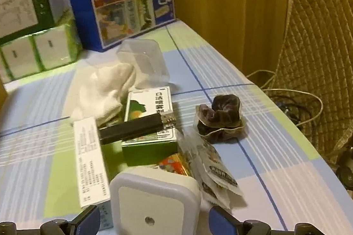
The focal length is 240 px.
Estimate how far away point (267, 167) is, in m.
0.237
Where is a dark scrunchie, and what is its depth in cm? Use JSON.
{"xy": [222, 119], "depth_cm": 25.1}
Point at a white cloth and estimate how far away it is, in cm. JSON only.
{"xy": [103, 91], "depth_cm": 30.4}
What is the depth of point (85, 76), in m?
0.442
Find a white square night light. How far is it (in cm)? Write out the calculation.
Pixel: (154, 213)
Endpoints: (110, 199), (197, 222)
Size in pixels = √((197 - 110)² + (222 - 199)²) = 90 px
Actual size ≈ 6.7 cm
Depth = focal length × actual size / size in pixels = 240 × 6.7 / 90 = 17.9 cm
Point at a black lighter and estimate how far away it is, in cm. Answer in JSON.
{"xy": [135, 126], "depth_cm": 24.8}
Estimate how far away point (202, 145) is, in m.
0.220
